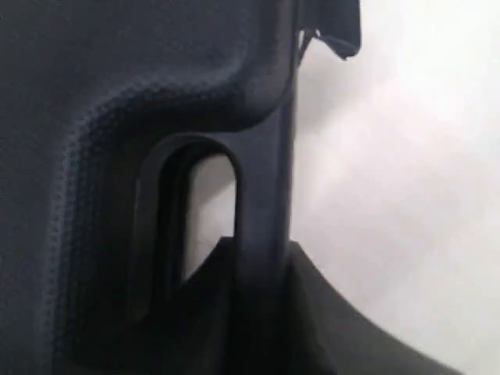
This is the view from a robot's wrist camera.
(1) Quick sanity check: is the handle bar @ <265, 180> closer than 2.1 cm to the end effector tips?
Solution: No.
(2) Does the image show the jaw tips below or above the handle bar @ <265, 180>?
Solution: Below.
